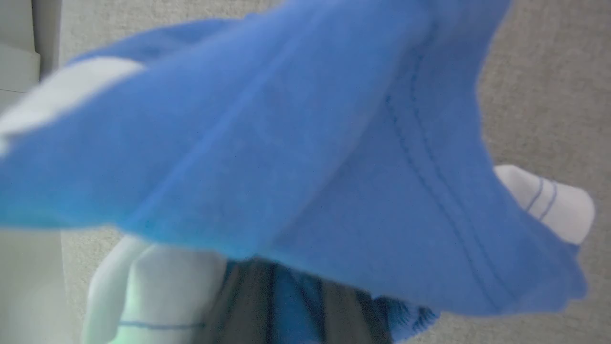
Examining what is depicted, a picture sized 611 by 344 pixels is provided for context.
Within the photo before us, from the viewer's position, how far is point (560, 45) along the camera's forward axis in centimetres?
8.0

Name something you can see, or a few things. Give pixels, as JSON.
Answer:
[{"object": "blue cloth", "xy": [287, 143]}]
